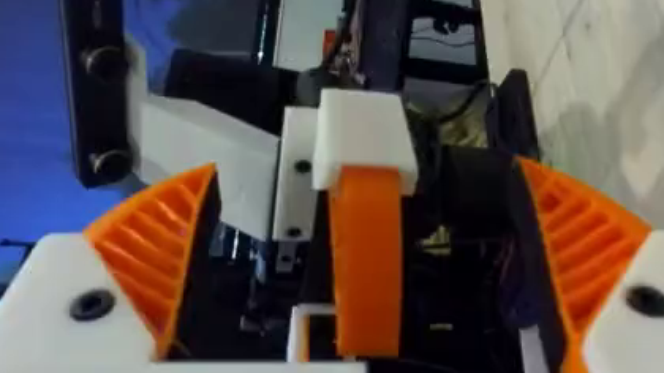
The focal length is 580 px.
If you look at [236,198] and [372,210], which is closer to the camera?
[372,210]

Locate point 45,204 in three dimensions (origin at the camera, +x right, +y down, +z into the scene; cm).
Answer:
(-117.1, 7.1, 242.5)

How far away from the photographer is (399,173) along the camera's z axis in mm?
199

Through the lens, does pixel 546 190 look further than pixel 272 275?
No

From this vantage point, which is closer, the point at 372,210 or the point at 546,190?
the point at 546,190

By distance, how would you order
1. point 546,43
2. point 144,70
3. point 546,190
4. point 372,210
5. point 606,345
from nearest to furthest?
point 606,345 < point 546,190 < point 372,210 < point 144,70 < point 546,43

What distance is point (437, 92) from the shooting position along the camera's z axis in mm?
2650

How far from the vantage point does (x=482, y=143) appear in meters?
0.565

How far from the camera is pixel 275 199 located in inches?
11.41

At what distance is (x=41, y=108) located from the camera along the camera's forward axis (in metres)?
2.516

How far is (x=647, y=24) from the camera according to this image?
314 millimetres

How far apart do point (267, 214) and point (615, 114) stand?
0.214m

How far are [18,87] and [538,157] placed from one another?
260.4 cm

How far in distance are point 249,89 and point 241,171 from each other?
7.9 cm

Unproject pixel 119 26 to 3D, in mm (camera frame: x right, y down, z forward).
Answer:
(-106, -80, 287)

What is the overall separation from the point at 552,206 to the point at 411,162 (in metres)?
0.059

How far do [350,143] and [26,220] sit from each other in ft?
8.281

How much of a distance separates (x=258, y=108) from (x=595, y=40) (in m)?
0.223

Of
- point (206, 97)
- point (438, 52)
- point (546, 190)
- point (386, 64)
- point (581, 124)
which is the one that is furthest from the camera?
point (438, 52)

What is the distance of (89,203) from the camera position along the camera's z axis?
245.1 centimetres

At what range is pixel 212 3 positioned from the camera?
260.8cm

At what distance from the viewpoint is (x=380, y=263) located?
189 millimetres

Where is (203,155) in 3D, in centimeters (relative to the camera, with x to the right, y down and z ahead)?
(-6.7, -1.6, 30.3)
